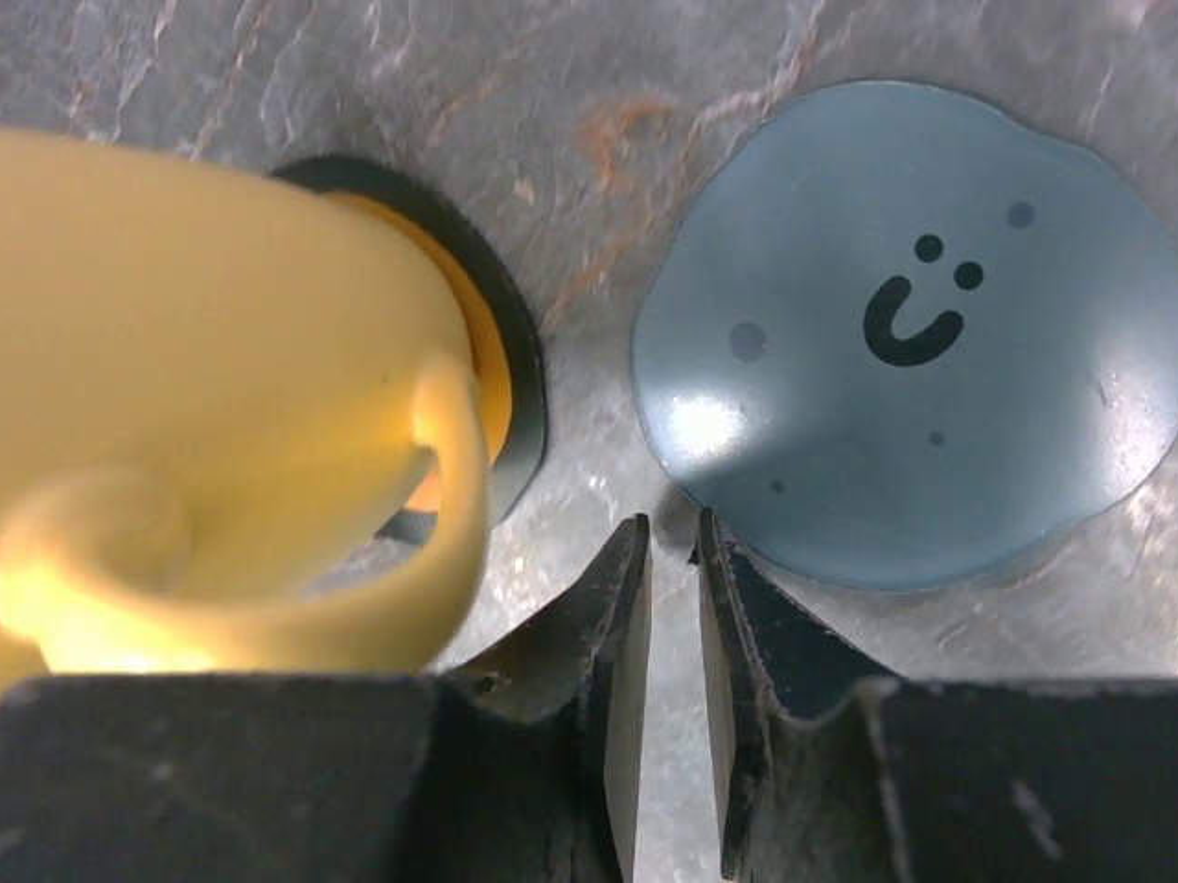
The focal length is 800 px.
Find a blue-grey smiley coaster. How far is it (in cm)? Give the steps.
Pixel: (919, 326)
Edges: (680, 232), (1152, 468)
Size in pixels = sqrt((1152 - 680)^2 + (468 - 232)^2) = 528 px
Real size: about 8.5 cm
Distance from the camera = focal length * real size / size in pixels = 800 * 8.5 / 528 = 12.9 cm
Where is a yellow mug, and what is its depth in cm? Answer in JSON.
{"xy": [192, 381], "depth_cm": 9.6}
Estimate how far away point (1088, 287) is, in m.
0.116
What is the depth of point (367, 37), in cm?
15.4
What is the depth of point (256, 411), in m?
0.103
